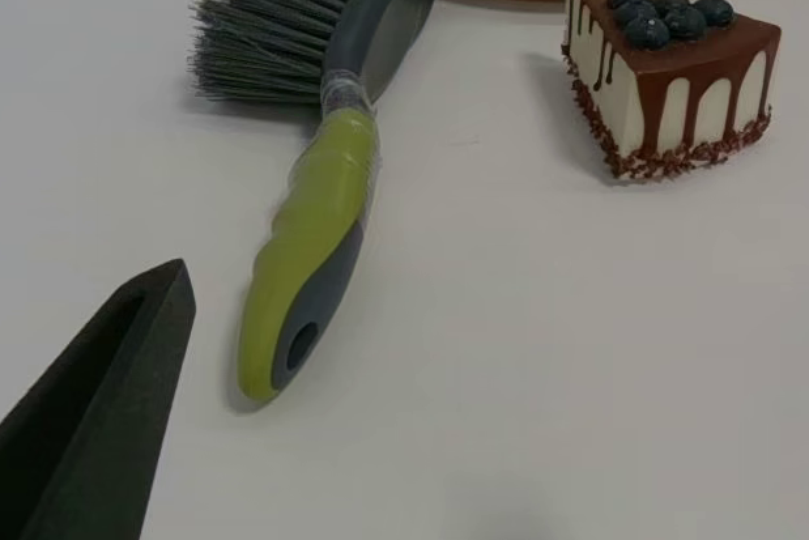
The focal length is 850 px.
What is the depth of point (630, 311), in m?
0.262
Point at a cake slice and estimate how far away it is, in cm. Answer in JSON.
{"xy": [669, 75], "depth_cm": 28.6}
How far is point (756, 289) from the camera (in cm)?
26.9
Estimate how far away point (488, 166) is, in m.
0.325
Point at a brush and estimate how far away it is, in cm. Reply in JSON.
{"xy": [315, 7], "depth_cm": 34.5}
